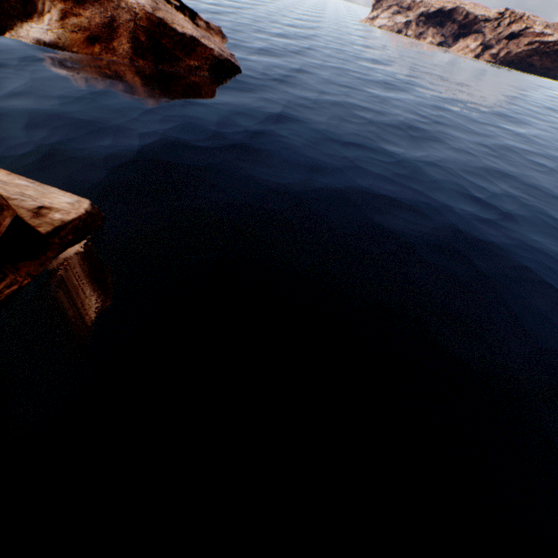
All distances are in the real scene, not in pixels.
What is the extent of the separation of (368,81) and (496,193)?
30.8m

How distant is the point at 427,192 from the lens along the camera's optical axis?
20078 millimetres

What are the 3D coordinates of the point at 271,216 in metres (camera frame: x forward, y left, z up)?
(14.55, 0.39, 3.25)

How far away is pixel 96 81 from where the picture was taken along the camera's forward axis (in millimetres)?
22203

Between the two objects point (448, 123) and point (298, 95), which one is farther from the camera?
point (448, 123)

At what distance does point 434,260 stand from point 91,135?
2079 cm

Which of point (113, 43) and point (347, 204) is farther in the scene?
point (113, 43)

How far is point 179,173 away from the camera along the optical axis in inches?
615

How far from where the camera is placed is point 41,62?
74.6ft

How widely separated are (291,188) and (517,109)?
60557 millimetres

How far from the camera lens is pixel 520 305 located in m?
13.6

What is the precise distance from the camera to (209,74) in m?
28.9

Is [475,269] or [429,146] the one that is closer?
[475,269]

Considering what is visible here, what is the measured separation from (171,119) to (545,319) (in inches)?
999

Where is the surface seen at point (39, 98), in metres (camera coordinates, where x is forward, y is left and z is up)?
(18.39, 15.78, 11.87)

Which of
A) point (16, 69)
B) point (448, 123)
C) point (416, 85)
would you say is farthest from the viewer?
point (416, 85)

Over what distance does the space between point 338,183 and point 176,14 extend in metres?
28.4

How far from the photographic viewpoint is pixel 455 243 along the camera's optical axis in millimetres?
16125

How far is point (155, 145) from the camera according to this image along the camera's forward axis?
17.1 metres

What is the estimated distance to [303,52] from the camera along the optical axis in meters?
48.4

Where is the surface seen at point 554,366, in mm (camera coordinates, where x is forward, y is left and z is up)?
(11320, -11161, -3555)

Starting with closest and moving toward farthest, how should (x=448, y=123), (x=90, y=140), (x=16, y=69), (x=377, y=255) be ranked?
(x=377, y=255), (x=90, y=140), (x=16, y=69), (x=448, y=123)

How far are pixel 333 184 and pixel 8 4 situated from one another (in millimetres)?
32949
